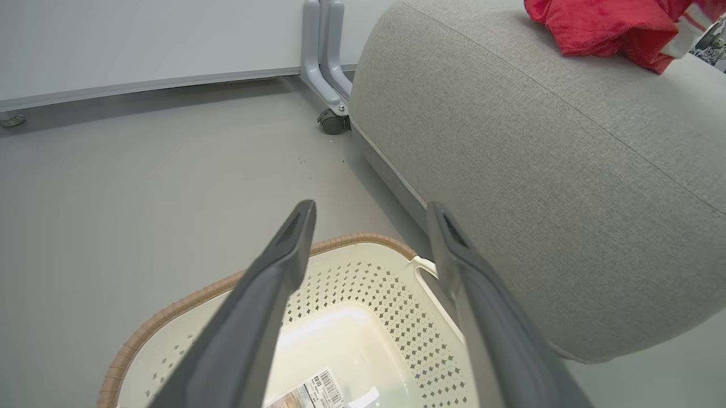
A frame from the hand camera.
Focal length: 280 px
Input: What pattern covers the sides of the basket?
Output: rows of small holes
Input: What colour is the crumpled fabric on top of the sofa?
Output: red
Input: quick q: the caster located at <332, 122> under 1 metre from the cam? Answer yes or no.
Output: yes
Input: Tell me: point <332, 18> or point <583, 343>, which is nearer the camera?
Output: point <583, 343>
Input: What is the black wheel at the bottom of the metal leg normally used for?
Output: rolling the furniture around
